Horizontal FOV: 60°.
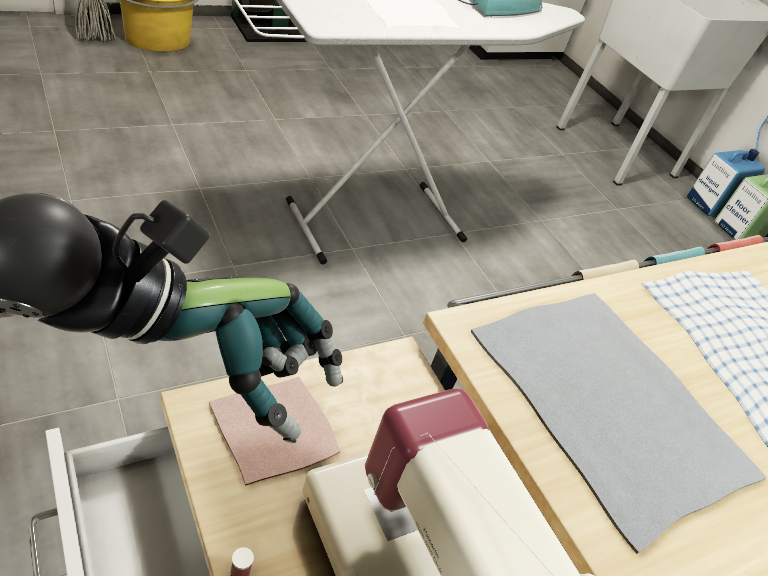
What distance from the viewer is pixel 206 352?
81.52 inches

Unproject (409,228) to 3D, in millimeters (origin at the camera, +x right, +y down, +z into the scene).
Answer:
(104, -244, 2736)

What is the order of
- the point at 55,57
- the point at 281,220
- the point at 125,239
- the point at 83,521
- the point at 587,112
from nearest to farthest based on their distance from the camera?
the point at 125,239, the point at 83,521, the point at 281,220, the point at 55,57, the point at 587,112

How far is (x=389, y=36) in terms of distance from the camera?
1906 mm

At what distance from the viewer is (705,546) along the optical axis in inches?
37.23

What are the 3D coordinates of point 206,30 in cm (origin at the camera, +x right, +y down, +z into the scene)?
(-95.3, -138.2, 358.5)

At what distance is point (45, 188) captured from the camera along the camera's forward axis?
2.440 metres

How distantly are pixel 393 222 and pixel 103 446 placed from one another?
188.6cm

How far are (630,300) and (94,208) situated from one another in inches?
75.53

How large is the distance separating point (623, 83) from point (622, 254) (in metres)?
1.493

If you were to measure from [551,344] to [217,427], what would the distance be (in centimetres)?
57.7

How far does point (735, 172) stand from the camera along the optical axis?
314.3 centimetres

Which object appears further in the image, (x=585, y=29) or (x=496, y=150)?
(x=585, y=29)

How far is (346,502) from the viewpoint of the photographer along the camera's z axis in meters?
0.873

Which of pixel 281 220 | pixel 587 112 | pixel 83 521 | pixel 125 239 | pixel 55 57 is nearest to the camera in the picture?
pixel 125 239

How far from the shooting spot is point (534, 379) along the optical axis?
109.6 centimetres

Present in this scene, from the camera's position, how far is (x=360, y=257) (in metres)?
2.543

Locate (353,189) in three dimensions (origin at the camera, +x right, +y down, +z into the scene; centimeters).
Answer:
(-13.0, -42.0, 284.5)

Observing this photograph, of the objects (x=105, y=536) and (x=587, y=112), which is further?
(x=587, y=112)

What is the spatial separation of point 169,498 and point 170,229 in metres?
0.782

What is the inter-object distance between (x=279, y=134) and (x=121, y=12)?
4.163 ft

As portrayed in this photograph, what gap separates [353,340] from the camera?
7.337ft

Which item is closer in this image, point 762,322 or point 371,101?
point 762,322
